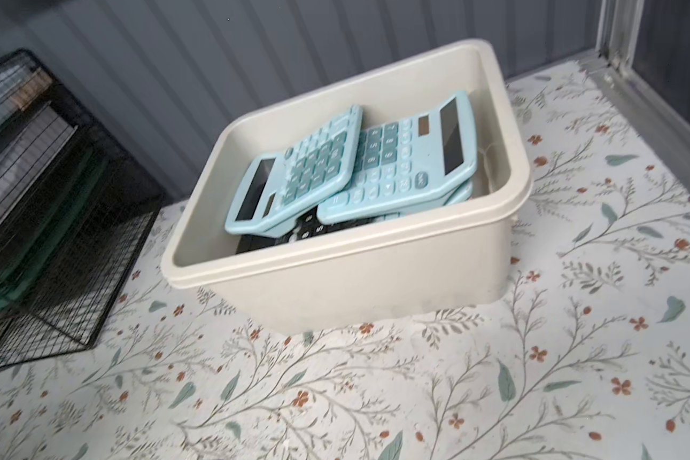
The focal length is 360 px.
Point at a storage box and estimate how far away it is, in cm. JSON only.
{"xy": [423, 262], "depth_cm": 27.3}
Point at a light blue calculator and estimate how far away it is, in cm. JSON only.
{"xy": [416, 159], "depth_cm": 31.6}
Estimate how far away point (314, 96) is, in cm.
37.4
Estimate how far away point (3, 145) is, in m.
0.45
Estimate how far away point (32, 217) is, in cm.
46.3
